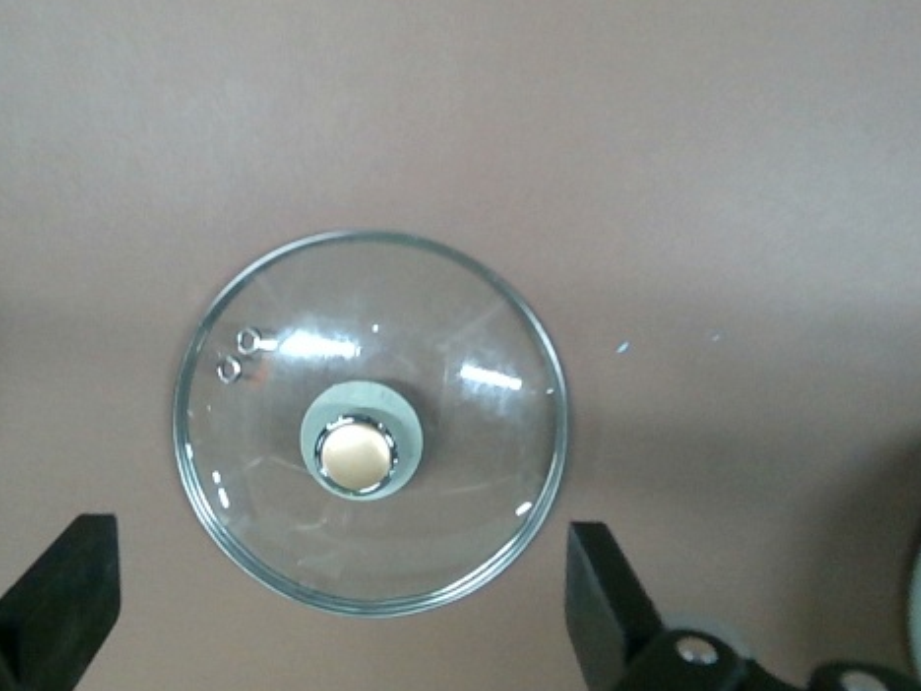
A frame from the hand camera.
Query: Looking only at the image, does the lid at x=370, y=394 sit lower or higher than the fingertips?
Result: higher
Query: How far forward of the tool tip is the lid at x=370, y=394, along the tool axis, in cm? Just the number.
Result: 27.1
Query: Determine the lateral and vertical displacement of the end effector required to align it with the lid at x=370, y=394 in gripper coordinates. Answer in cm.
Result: left: 0.2, down: 3.0
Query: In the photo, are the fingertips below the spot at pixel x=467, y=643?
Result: no
